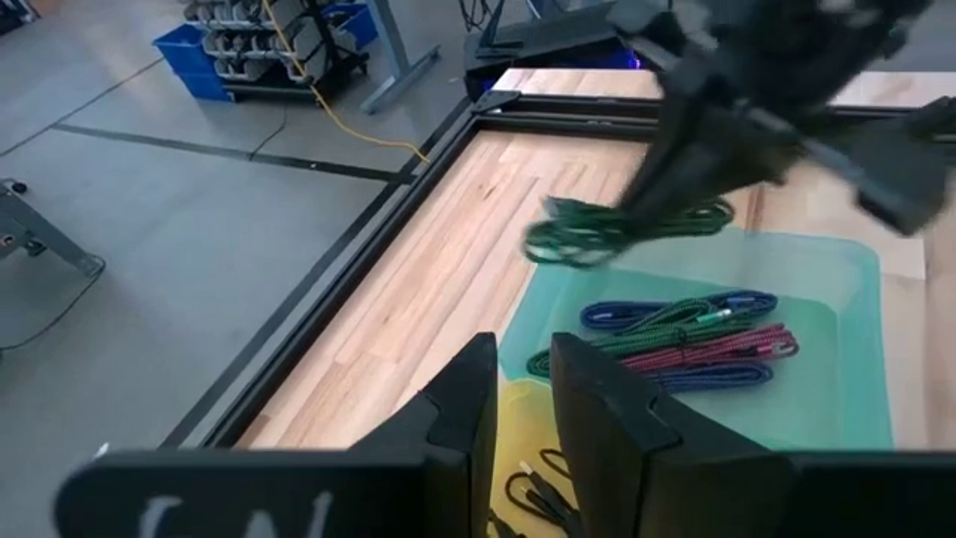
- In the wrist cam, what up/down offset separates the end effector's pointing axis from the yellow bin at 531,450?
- Down by 0.210 m.
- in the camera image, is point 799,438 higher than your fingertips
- No.
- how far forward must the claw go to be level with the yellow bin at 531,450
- 0.220 m.
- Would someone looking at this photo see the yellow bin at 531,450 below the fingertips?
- Yes.
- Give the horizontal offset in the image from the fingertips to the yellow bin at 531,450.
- Right by 0.028 m.
